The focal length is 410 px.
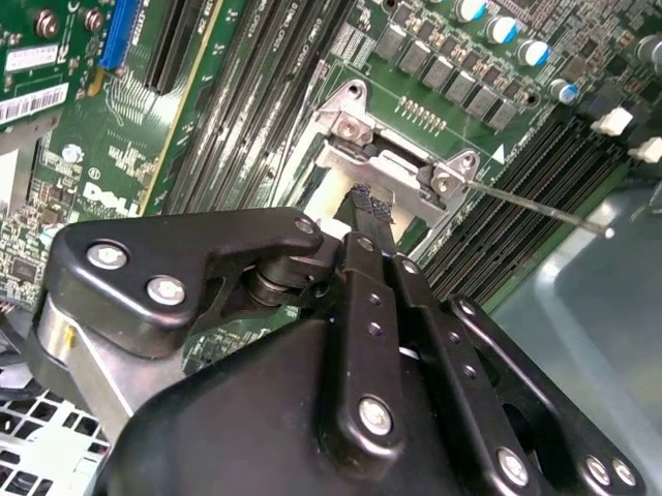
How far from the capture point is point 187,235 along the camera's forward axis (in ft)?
0.28

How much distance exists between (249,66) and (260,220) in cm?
7.9

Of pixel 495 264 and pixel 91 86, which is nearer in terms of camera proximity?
pixel 91 86

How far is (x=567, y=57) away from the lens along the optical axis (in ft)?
0.49

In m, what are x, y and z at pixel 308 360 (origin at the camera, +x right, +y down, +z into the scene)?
(-0.004, 0.021, 0.076)

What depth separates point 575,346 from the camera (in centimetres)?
16.4

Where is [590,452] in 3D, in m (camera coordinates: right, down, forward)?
(0.055, 0.043, 0.085)

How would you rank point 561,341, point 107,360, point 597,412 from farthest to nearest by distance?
point 561,341, point 597,412, point 107,360

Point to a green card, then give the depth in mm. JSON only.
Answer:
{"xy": [81, 64], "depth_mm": 136}

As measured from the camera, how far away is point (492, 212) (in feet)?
0.60

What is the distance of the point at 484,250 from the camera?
0.19 meters

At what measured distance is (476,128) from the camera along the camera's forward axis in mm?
165

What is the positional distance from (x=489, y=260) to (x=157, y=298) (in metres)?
0.17

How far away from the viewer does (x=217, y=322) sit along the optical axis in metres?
0.10

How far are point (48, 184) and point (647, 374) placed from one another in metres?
0.25

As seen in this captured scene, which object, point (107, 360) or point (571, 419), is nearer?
point (107, 360)

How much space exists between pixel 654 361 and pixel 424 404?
0.11 m

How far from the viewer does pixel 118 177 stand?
0.597 feet
